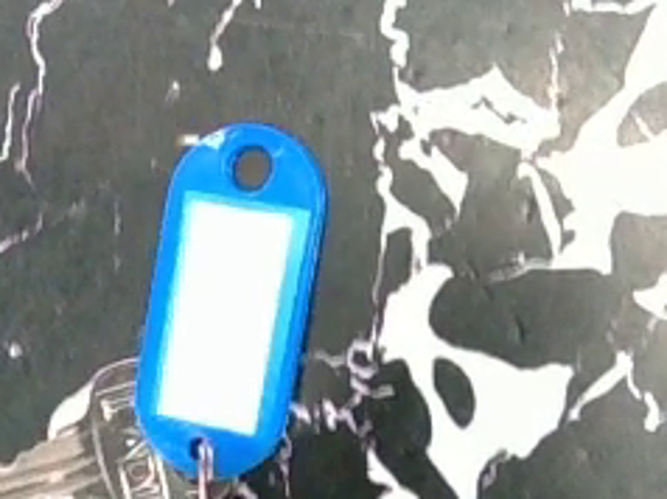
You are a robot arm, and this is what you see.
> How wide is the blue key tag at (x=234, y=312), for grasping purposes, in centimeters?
2.2cm or so.
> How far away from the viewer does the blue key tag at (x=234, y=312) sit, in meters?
0.149m.
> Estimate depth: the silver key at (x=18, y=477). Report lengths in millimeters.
Looks like 166mm.
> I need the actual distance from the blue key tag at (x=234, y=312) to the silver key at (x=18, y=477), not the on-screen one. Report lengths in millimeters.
They're about 44mm apart.
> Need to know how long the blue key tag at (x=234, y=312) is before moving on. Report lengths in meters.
Around 0.045m long.
